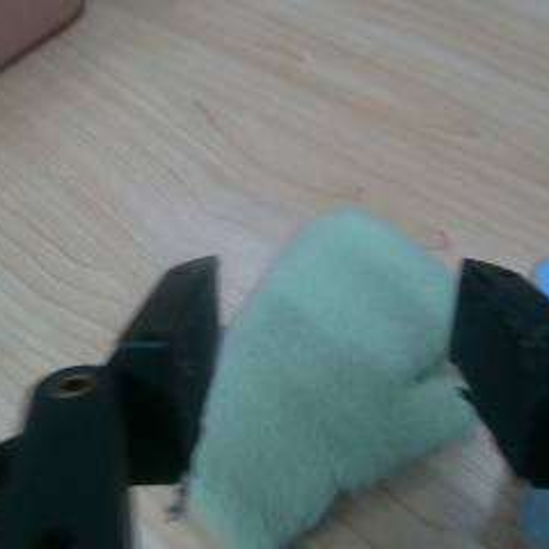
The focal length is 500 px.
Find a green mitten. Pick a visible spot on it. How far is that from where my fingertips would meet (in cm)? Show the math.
Where the fingertips would meet: at (326, 303), depth ≈ 11.2 cm
Green mitten: at (337, 403), depth ≈ 15.2 cm
Ahead = object depth - fingertip depth = 15.2 - 11.2 = 4.0 cm
Right of the fingertips ≈ 0.6 cm
Down from the fingertips ≈ 3.3 cm
Straight-line distance = sqrt(ahead^2 + right^2 + down^2) = sqrt(4.0^2 + 0.6^2 + 3.3^2) = 5.2 cm
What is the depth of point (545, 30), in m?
0.270
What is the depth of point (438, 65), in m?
0.258
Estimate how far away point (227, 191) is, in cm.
21.9
